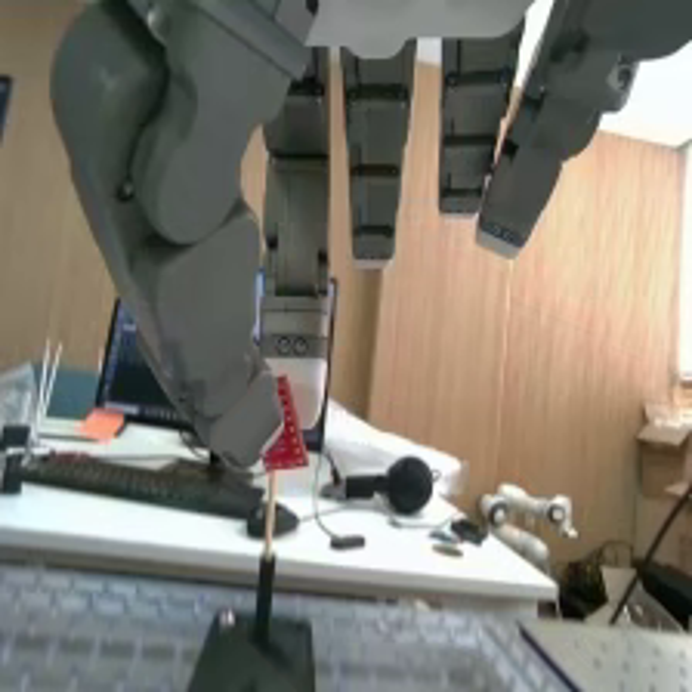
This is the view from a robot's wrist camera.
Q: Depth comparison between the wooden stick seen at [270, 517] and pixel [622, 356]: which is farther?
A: pixel [622, 356]
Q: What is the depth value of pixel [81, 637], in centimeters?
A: 26.4 cm
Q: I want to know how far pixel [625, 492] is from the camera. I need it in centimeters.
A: 290.1 cm
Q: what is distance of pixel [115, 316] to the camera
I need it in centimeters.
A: 102.8 cm
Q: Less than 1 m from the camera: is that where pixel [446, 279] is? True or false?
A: false
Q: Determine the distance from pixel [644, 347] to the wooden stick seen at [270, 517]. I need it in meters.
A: 3.428 m
